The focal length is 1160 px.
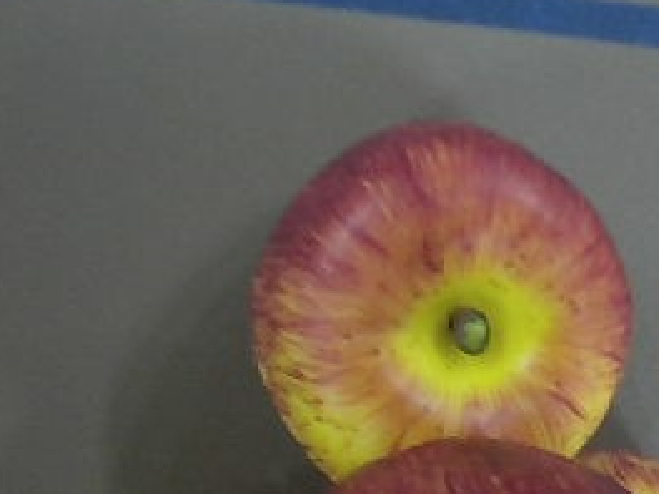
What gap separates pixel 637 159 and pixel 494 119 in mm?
34

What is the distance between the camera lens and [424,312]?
0.20 metres

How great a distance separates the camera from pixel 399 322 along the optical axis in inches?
7.82

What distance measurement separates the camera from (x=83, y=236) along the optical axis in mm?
254

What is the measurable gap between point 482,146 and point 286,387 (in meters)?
0.05

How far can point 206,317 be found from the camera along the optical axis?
25.3 cm

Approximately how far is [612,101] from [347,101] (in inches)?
2.36

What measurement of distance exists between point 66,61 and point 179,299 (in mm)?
56

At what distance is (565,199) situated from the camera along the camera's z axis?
0.669 feet

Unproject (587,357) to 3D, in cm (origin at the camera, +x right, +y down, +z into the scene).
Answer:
(4.5, 2.0, 20.4)

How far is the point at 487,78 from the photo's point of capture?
252 millimetres

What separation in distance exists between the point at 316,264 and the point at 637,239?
0.09 metres

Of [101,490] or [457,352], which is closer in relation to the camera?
[457,352]

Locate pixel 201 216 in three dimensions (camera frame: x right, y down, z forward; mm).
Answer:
(-27, -7, 252)

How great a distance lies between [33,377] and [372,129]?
88 mm

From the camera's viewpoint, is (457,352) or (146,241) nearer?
(457,352)

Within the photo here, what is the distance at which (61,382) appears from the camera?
0.26 meters

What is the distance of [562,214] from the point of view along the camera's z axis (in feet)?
0.66

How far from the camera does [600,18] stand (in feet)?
0.83

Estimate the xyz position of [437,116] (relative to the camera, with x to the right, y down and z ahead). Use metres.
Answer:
(0.023, -0.028, 0.252)
